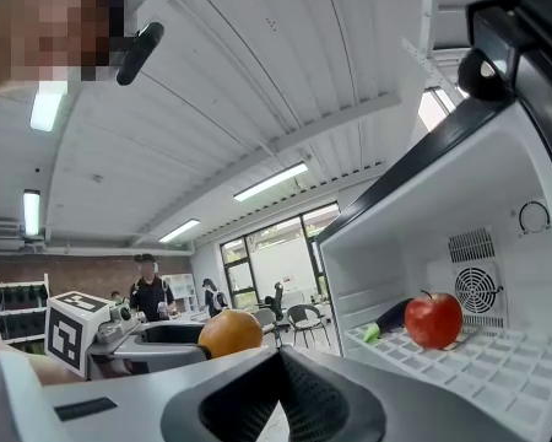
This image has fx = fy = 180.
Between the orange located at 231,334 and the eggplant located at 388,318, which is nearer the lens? the orange
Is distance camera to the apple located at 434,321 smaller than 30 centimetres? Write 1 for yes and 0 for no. 1
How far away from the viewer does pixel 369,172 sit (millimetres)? 3482 millimetres
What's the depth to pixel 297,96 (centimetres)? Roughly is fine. 182 centimetres
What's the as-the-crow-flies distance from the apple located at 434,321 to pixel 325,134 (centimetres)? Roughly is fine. 242 centimetres
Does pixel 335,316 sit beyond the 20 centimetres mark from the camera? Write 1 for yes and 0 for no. 1
